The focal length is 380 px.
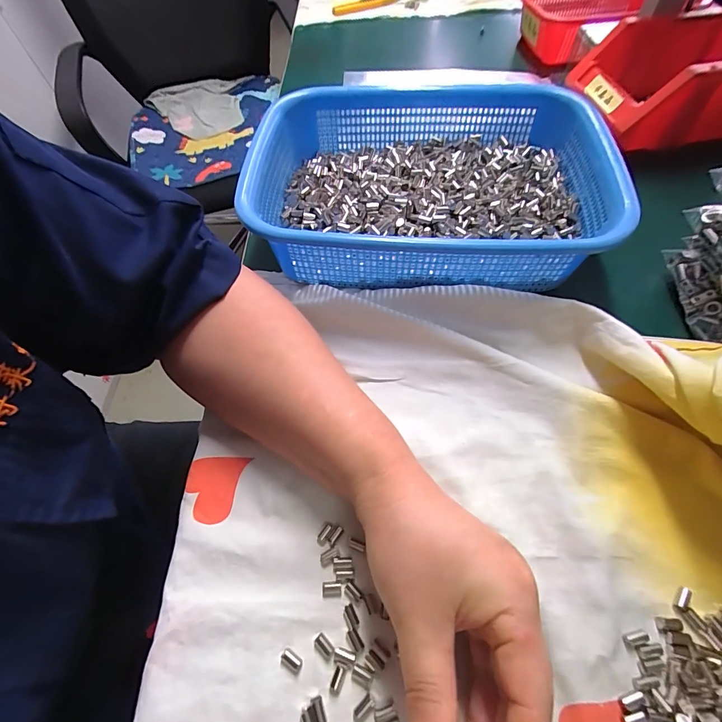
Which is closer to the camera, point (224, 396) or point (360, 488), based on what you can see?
point (360, 488)

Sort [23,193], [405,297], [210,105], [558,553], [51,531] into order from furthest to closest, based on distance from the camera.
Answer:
[210,105], [405,297], [558,553], [51,531], [23,193]

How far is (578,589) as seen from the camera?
0.21 metres

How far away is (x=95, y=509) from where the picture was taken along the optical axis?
196mm

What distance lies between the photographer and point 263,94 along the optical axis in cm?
109.9

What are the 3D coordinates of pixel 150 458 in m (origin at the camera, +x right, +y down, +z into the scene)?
(-0.228, 0.106, 0.410)

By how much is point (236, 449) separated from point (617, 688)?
0.25 meters

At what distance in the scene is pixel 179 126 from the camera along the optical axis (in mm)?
1066

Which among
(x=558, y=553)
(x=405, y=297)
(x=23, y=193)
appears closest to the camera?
(x=23, y=193)

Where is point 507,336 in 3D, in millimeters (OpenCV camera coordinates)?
(109, -18, 280)

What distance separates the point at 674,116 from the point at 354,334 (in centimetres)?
37.5

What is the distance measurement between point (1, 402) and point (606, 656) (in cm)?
31.2

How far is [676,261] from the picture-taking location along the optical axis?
0.30 m

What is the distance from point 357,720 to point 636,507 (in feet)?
0.65

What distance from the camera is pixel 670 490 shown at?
0.23m

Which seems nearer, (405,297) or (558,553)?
(558,553)

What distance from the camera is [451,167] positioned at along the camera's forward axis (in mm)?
352

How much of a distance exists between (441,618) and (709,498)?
0.19 metres

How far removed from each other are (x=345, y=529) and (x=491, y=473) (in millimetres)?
100

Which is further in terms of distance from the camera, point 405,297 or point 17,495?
point 405,297

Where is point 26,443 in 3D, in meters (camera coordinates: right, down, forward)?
(-0.150, 0.037, 0.169)

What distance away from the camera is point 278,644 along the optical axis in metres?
0.20

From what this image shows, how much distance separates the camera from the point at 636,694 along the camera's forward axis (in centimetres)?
18.8
